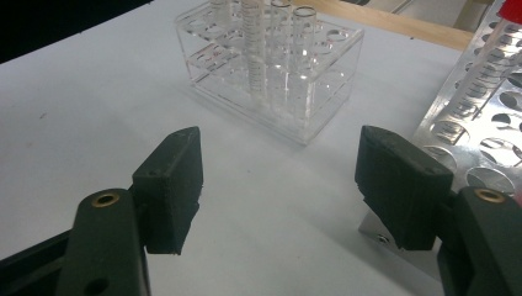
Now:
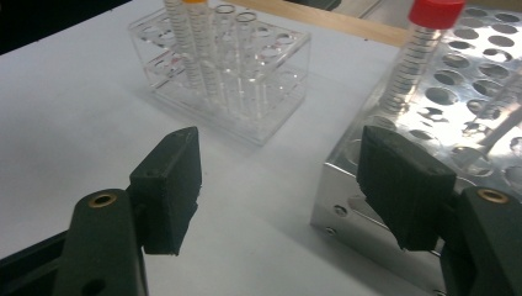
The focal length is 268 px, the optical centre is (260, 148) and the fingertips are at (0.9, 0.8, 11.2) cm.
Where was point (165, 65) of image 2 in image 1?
[206, 59]
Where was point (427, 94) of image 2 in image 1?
[501, 98]
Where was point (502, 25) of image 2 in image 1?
out of view
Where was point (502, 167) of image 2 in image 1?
out of view
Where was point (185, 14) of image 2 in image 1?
[236, 7]
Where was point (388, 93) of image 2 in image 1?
[460, 96]
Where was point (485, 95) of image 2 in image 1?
out of view
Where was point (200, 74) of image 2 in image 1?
[243, 69]
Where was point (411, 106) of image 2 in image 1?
[485, 111]
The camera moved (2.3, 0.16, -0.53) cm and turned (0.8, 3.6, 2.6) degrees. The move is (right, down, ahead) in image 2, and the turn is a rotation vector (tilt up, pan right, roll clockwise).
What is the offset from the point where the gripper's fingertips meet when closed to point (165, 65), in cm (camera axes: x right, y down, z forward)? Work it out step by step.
Same point in image 1: (206, 59)
Lens distortion: small
With the camera's turn undone = (206, 59) rotated by (-0.8, -3.6, -2.6) degrees = (185, 65)
Disparity in x = 185 - 165 = 20 px
Pixels from centre = 185 - 260 = -75 px
Depth = (focal length × move right - pixels from centre × move ahead) / disparity = (268 × 2.3 - (-75) × (-0.53)) / 20 = (616.4 - 39.75) / 20 = 576.65 / 20 = 28.8 cm
Right of the camera = (x - centre x) × depth / focal length = (165 - 260) × 28.8 / 268 = -10.2 cm
Down from the camera = (y - centre y) × depth / focal length = (65 - 148) × 28.8 / 268 = -8.9 cm
From the fingertips = (right, down, depth) - fingertips = (-10.2, -8.9, 28.8) - (0.9, 0.8, 11.2) = (-11.1, -9.7, 17.6) cm
Would closing now pinch that exact spot? no
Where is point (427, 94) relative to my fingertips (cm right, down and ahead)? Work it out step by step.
Same point in image 1: (501, 98)
Lens distortion: small
With the camera's turn undone = (501, 98) rotated by (-0.8, -3.6, -2.6) degrees = (469, 94)
Disparity in x = 469 - 427 = 42 px
Pixels from centre = 469 - 260 = 209 px
Depth = (focal length × move right - pixels from centre × move ahead) / disparity = (268 × 2.3 - 209 × (-0.53)) / 42 = (616.4 - (-110.77)) / 42 = 727.17 / 42 = 17.3 cm
Right of the camera ≈ 10.9 cm
Down from the camera ≈ -3.6 cm
From the fingertips = (right, down, depth) - fingertips = (10.9, -3.6, 17.3) - (0.9, 0.8, 11.2) = (10.0, -4.4, 6.1) cm
Would closing now pinch that exact spot? no
